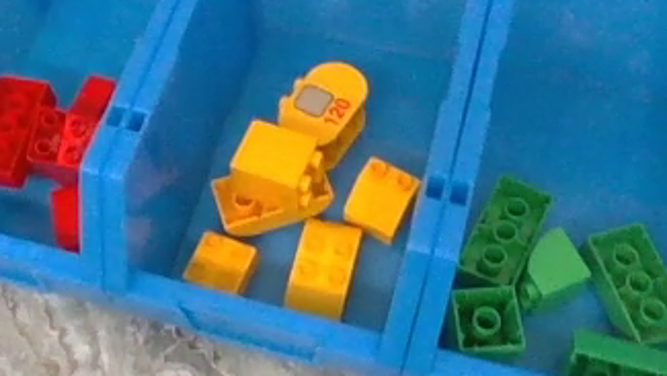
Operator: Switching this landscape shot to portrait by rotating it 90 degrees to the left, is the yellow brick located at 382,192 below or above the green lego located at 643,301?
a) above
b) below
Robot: b) below
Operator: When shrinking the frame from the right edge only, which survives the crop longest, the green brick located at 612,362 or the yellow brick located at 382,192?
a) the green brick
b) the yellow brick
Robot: b) the yellow brick
